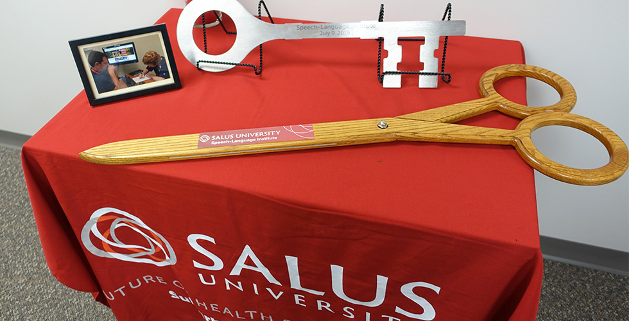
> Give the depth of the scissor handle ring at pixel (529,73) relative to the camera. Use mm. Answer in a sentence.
From the viewpoint of this photo, the scissor handle ring at pixel (529,73) is 1089 millimetres away.
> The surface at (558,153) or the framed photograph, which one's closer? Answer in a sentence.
Between the framed photograph and the surface at (558,153), the one closer to the camera is the framed photograph.
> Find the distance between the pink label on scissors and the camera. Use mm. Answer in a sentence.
From the lens, the pink label on scissors is about 993 millimetres away.
